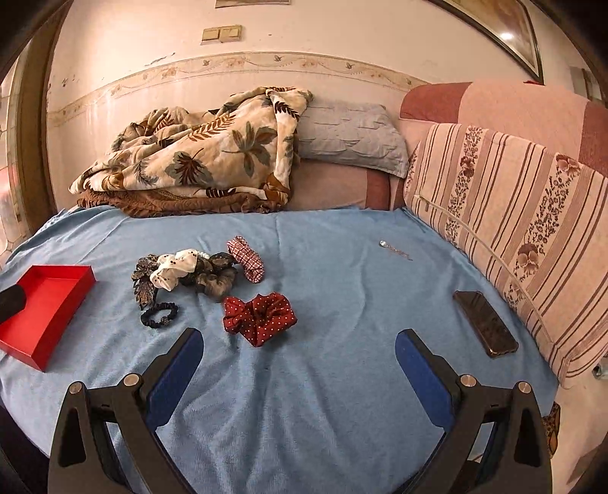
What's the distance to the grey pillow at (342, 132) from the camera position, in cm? 62.1
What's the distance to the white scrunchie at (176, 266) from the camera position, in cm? 29.4
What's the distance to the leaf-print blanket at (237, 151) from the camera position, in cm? 56.5
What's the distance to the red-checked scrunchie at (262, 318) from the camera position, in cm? 28.8
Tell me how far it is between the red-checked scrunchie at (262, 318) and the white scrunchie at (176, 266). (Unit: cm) 14.2
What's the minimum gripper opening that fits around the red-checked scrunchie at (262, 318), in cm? 8.5
